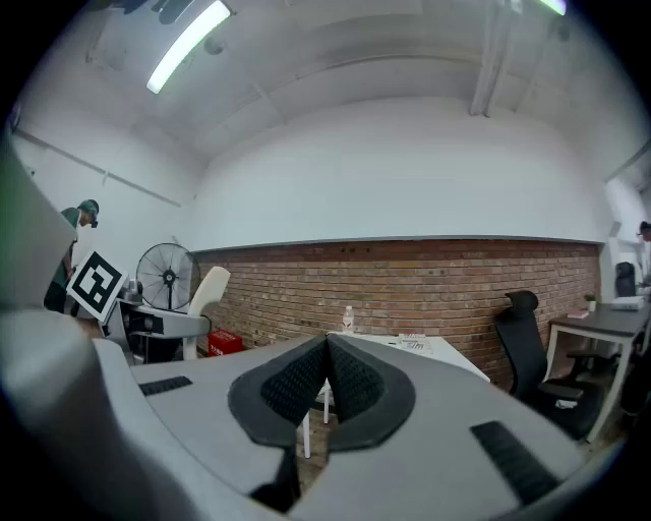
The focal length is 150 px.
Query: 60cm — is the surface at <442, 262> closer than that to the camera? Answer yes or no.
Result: no
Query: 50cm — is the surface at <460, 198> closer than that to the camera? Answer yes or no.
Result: no
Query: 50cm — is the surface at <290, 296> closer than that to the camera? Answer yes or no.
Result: no
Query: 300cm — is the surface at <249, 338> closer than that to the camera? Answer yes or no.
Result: yes
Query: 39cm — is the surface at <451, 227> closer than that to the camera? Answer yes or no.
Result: no
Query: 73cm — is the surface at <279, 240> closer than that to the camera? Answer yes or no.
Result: no
